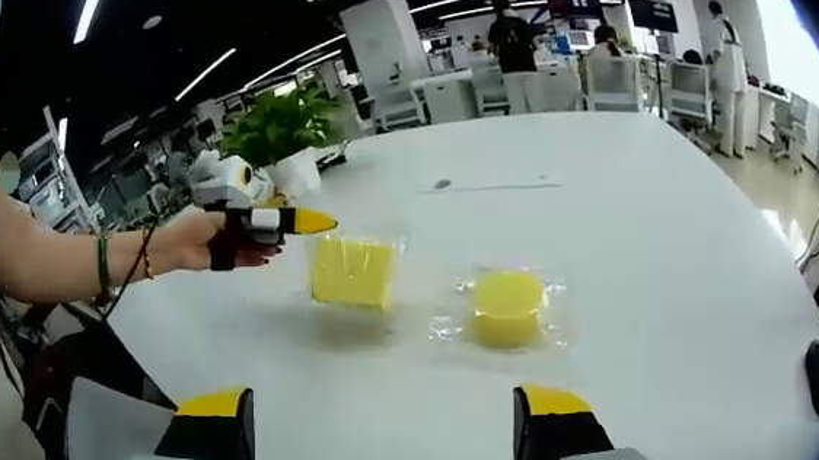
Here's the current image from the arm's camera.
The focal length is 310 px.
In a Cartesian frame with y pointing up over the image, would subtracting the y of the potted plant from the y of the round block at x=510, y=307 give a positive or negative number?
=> negative
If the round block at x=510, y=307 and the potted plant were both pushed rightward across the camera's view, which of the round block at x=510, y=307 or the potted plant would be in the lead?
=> the round block
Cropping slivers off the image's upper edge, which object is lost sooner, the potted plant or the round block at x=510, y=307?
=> the potted plant
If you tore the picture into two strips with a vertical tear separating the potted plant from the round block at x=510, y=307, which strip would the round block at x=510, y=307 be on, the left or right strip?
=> right
